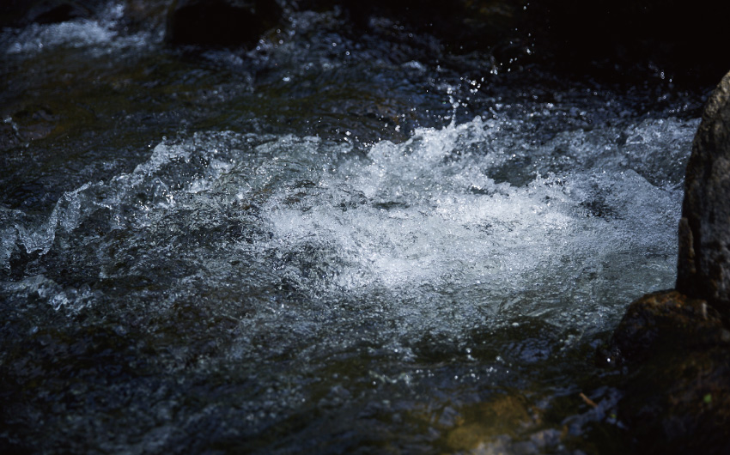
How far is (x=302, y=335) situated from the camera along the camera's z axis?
8.65 feet

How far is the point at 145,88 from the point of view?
5371 millimetres

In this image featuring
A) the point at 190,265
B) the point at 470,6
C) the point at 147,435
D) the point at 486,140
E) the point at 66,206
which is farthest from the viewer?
the point at 470,6

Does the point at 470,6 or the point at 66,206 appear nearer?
the point at 66,206

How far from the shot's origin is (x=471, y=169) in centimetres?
408

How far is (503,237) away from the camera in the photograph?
334 cm

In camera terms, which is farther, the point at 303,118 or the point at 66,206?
the point at 303,118

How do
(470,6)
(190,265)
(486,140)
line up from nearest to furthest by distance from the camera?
(190,265)
(486,140)
(470,6)

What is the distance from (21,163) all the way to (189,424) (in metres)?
3.16

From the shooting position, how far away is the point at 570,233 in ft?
11.0

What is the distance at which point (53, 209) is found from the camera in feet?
12.1

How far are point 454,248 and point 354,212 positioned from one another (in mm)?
710

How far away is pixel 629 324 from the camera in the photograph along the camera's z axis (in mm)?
2342

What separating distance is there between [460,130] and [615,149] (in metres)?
1.21

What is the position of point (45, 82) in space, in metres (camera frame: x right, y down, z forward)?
(-3.30, -1.50, 5.62)

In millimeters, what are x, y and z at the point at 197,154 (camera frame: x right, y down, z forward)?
(-1300, -569, 4215)

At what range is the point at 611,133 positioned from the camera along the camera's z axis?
14.6ft

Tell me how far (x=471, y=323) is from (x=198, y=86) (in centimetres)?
392

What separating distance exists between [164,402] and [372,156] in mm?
2488

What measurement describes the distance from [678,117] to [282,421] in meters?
4.14

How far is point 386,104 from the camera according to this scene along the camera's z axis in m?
4.89

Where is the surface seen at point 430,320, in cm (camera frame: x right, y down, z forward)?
(33, 47, 272)

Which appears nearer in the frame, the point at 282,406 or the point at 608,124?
the point at 282,406
